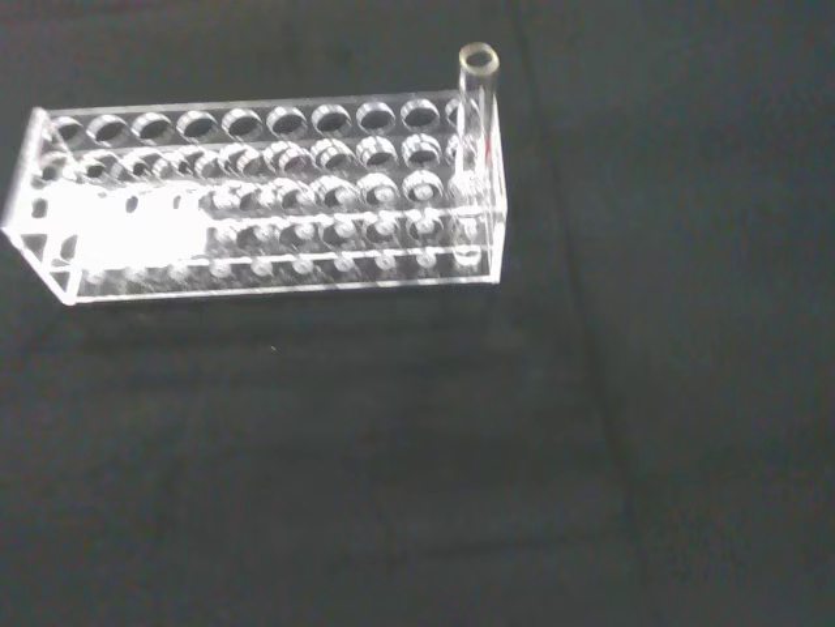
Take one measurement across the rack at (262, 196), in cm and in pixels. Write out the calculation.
Physical size ~ 25.5 cm
Opposite edges: (11, 189), (502, 162)
Size in pixels = sqrt((502 - 11)**2 + (189 - 162)**2) = 492 px
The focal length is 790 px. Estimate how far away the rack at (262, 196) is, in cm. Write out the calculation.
Distance = focal length * physical size / size in pixels = 790 * 25.5 / 492 = 40.9 cm
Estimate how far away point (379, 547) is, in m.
0.385
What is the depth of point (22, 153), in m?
0.512
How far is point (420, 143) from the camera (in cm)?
46.1
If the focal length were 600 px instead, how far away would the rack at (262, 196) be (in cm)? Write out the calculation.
Distance = focal length * physical size / size in pixels = 600 * 25.5 / 492 = 31.1 cm
